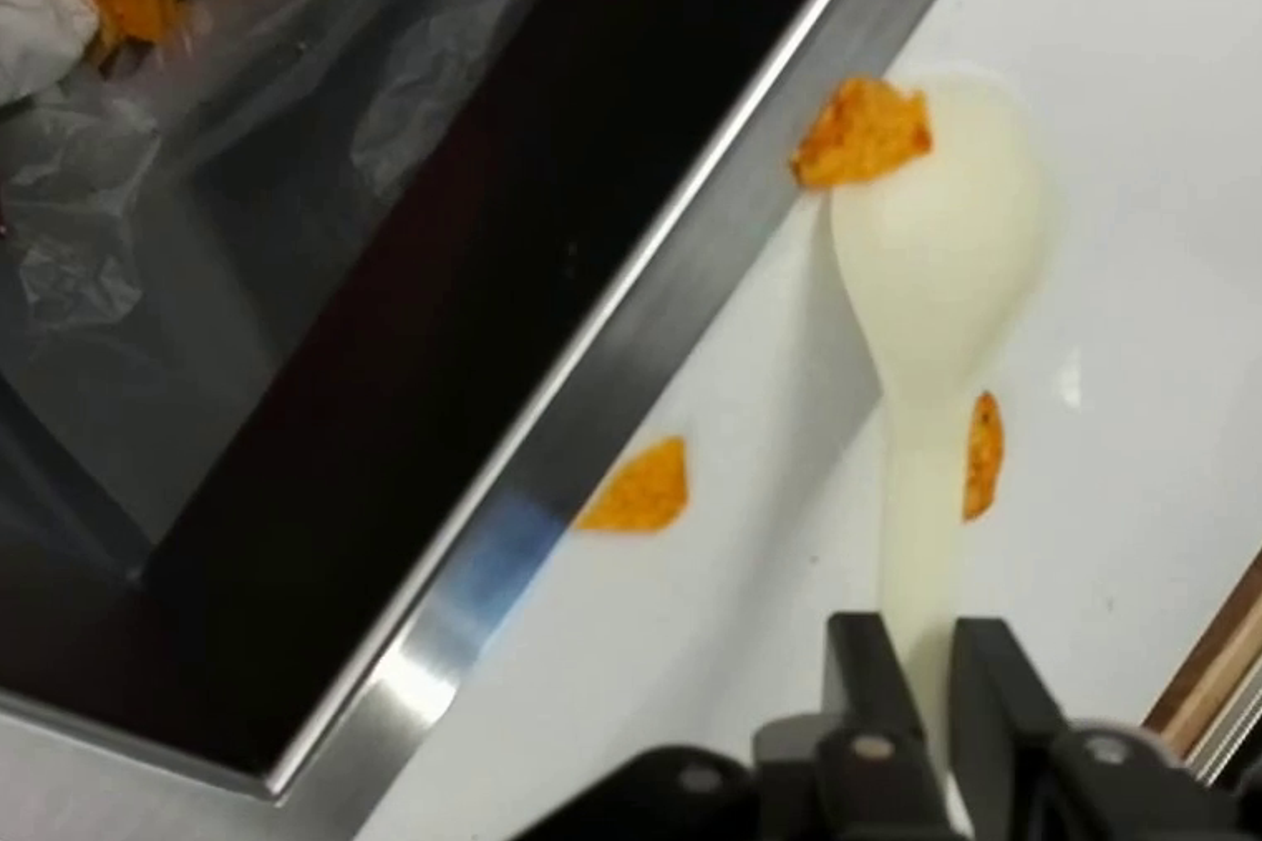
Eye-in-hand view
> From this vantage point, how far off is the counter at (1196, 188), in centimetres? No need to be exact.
25 centimetres.
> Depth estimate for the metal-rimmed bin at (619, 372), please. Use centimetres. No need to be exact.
18 centimetres.
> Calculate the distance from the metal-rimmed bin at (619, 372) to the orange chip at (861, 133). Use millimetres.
55 millimetres.
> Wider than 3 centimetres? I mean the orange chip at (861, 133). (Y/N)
N.
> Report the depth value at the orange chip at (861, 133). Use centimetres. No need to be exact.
19 centimetres.
